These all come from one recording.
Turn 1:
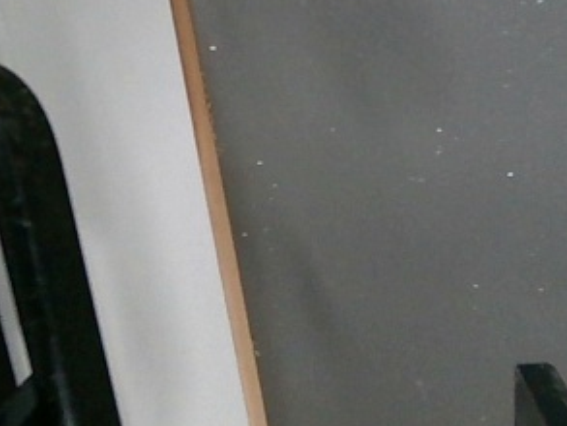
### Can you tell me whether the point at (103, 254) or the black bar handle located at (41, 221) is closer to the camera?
The black bar handle located at (41, 221) is in front.

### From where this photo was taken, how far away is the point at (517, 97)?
24.9 centimeters or so.

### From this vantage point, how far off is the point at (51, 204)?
Around 12.7 centimeters.

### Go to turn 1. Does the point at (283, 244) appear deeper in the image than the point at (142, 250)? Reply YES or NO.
YES.

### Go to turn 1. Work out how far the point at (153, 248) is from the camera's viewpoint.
Its depth is about 25.6 centimeters.

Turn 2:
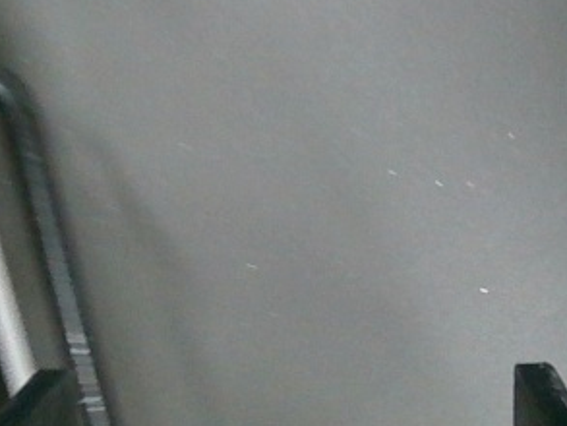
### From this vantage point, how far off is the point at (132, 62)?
It's about 35.0 centimeters away.

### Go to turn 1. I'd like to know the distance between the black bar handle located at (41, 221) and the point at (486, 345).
About 19.8 centimeters apart.

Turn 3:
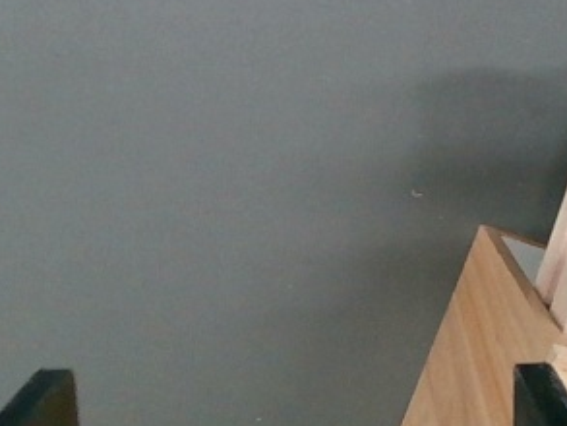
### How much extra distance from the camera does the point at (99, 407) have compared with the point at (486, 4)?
Approximately 12.3 centimeters.

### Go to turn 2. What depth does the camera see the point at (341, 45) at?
It's 34.6 centimeters away.

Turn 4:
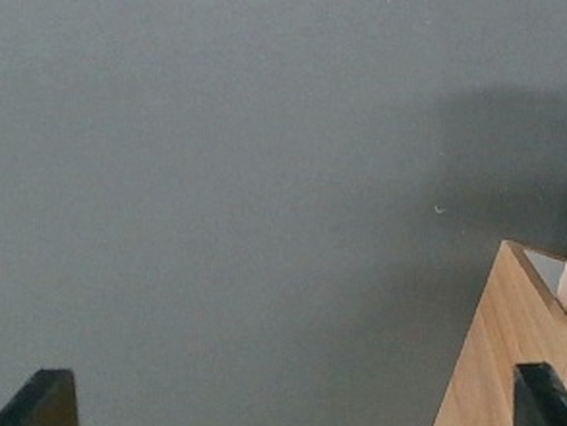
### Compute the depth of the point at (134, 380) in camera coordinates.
Estimated at 65.2 centimeters.

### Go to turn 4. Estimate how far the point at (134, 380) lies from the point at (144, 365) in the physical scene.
Looks like 1.7 centimeters.

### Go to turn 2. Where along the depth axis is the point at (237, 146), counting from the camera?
About 36.1 centimeters from the camera.

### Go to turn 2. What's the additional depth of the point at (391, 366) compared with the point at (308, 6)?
Around 5.5 centimeters, I think.

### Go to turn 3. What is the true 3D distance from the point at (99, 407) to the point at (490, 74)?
Roughly 41.3 centimeters.

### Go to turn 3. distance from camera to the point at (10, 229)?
Roughly 60.4 centimeters from the viewpoint.

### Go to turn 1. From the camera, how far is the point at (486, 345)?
Its depth is about 28.0 centimeters.

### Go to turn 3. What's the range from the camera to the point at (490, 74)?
It's roughly 53.9 centimeters from the lens.

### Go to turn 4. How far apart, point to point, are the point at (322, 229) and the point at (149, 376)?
19.2 centimeters or so.

